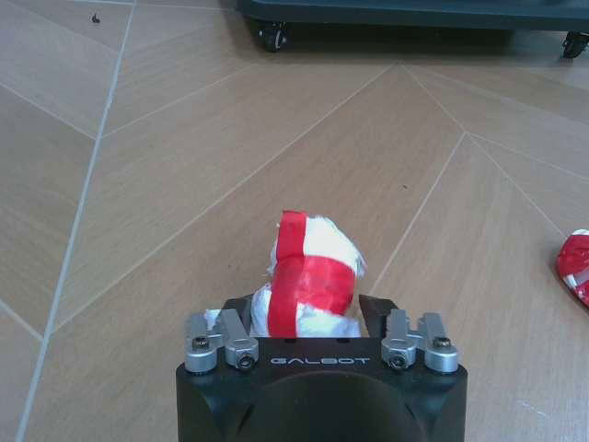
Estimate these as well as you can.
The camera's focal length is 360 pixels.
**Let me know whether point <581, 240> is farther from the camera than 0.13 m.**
yes

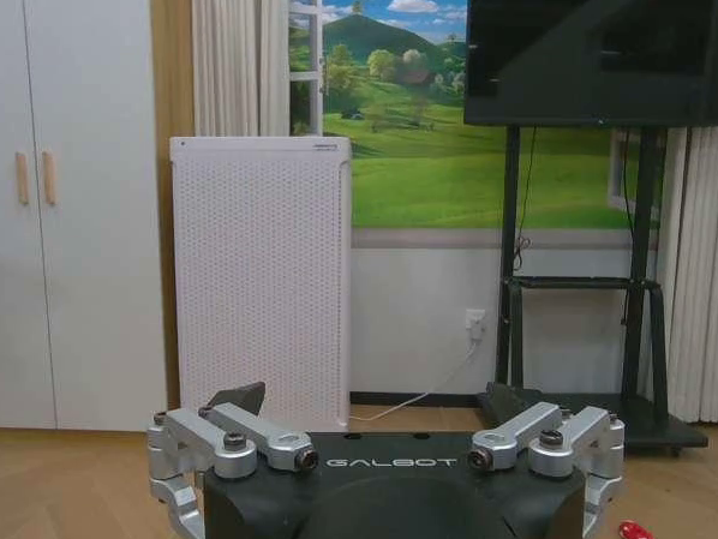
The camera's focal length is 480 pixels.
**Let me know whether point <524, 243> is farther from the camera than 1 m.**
yes

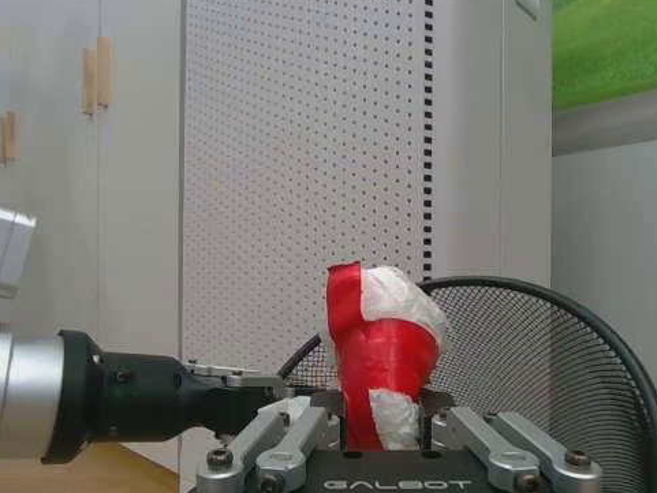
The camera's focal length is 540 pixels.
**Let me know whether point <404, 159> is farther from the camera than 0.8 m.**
no

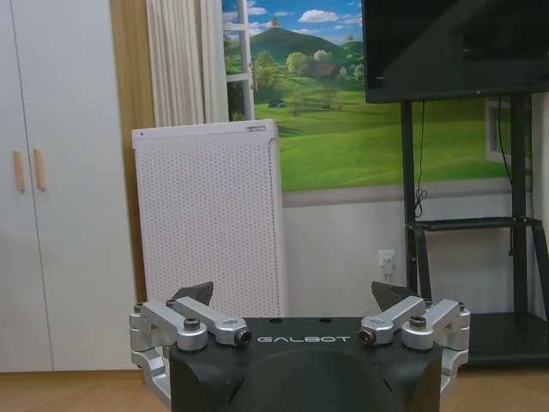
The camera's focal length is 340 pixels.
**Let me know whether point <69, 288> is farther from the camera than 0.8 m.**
yes

